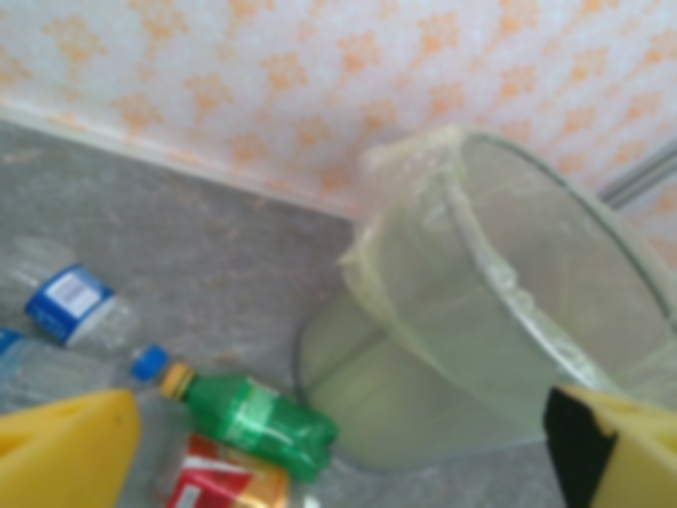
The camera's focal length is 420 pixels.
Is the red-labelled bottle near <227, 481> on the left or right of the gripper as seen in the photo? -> Left, no doubt.
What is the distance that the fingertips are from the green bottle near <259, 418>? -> 28.6 cm in a straight line.
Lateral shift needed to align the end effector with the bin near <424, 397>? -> Looks like 6.7 cm to the right.
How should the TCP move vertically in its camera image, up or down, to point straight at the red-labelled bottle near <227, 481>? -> It's down.
